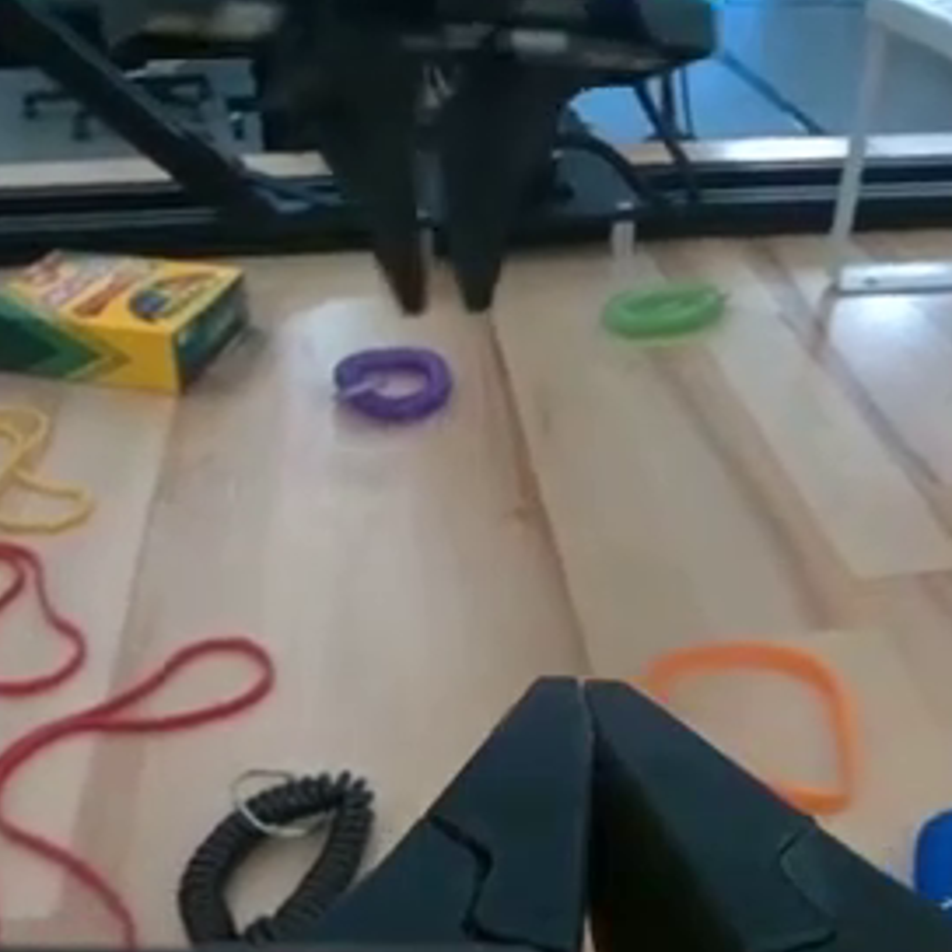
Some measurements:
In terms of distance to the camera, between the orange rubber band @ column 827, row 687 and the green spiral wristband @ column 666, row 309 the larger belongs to the green spiral wristband.
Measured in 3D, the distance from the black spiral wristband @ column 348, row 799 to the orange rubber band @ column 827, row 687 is 141 millimeters.
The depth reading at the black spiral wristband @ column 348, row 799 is 278 millimeters.
